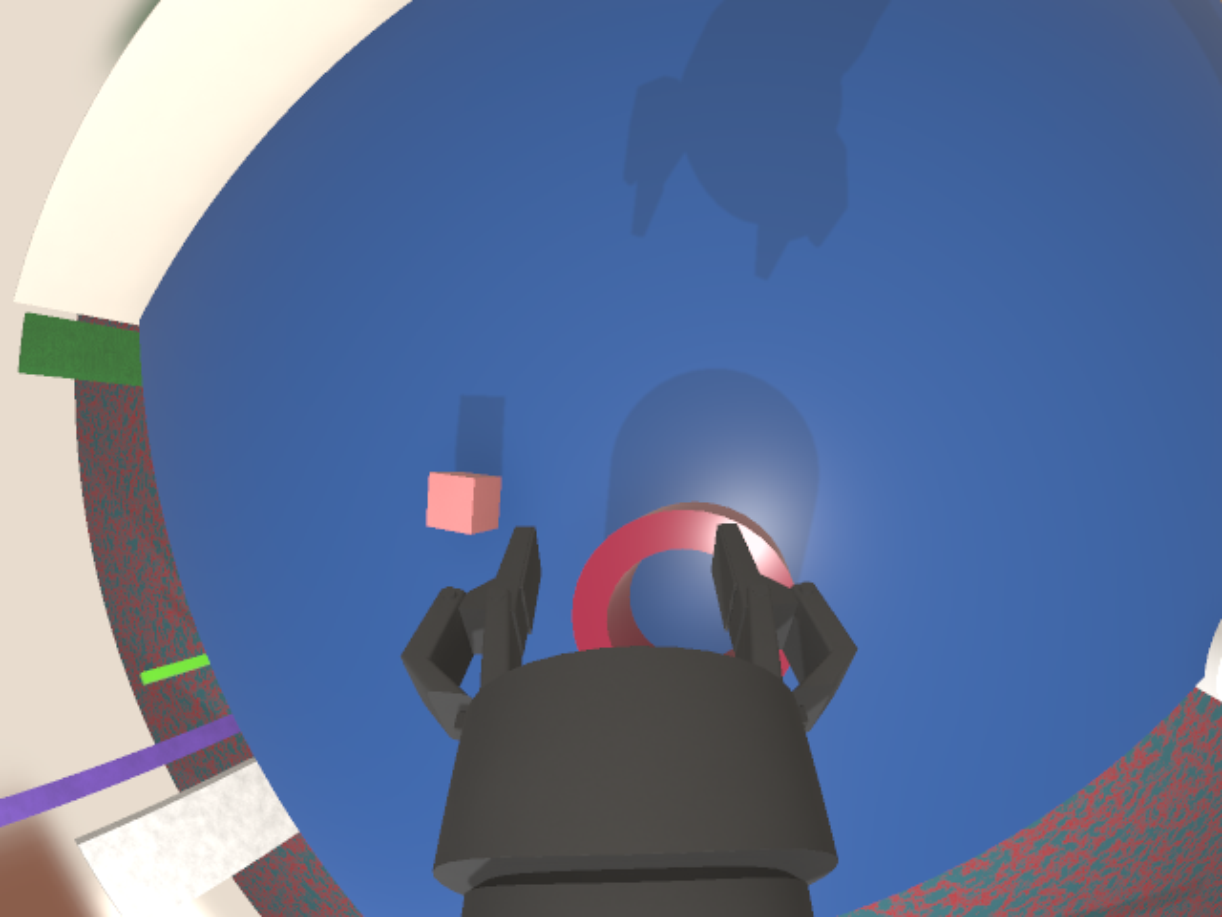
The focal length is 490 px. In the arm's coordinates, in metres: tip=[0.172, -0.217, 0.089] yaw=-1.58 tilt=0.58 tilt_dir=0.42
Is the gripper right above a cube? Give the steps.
Cube: at (463, 501)
Spot straight below the gripper: (656, 529)
Offset right in the image ~ -0.115 m
Offset up in the image ~ 0.010 m
Image right, in the arm's axes = (cos(yaw), sin(yaw)) = (cos(-1.58), sin(-1.58)) = (-0.009, -1.000)
Image up, in the arm's axes = (-sin(yaw), cos(yaw)) = (1.000, -0.009)
Move = offset right * image right + offset up * image up = -0.115 * (-0.009, -1.000) + 0.010 * (1.000, -0.009) = (0.011, 0.115) m
New position = tip + move = (0.172, -0.217) + (0.011, 0.115) = (0.183, -0.102) m
Length of the move = sqrt(0.011**2 + 0.115**2) = 0.116 m
Lined up (within 0.02 m)? 0.116 >= 0.02, so no
